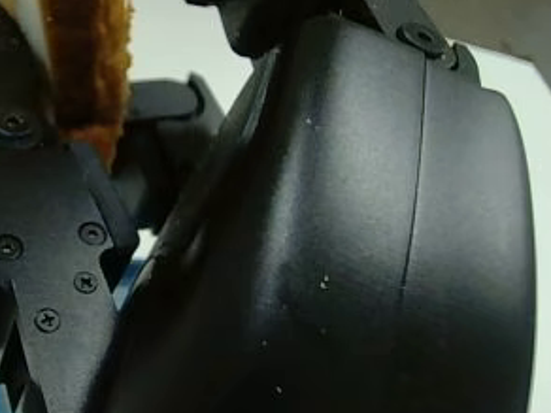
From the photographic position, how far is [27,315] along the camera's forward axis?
62 millimetres

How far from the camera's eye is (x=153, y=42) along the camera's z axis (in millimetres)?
405

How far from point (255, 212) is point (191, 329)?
14mm

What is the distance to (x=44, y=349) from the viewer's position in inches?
2.40

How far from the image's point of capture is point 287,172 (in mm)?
65

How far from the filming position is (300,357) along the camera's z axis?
0.06m

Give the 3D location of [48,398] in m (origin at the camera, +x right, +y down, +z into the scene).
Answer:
(-0.024, 0.021, 0.059)

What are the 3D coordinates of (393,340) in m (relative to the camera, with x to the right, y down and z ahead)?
(0.011, 0.013, 0.061)

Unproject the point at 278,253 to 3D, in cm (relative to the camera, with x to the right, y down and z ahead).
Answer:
(0.0, 0.5, 6.0)

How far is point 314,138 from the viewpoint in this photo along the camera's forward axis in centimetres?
6.8

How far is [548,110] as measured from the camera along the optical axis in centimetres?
56.4

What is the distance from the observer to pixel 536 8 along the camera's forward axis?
295.4cm

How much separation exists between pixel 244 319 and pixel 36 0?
59 mm

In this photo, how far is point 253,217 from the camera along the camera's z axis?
0.06 m
